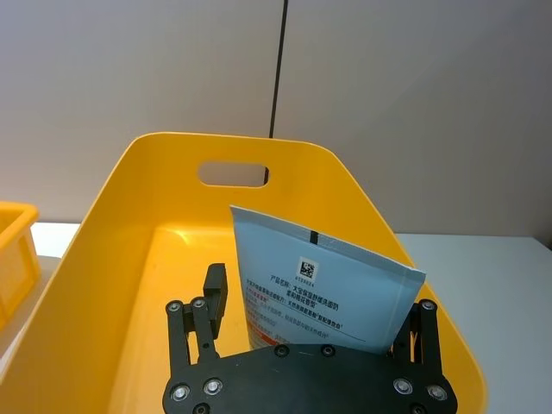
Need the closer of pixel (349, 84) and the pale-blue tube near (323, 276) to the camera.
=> pale-blue tube near (323, 276)
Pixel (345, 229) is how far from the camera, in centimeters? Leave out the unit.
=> 30.6
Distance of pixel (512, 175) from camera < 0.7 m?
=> yep
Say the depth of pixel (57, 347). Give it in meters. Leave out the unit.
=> 0.164
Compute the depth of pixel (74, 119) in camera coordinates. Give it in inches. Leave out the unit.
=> 13.8
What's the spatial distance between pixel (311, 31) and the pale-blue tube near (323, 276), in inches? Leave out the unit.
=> 11.5
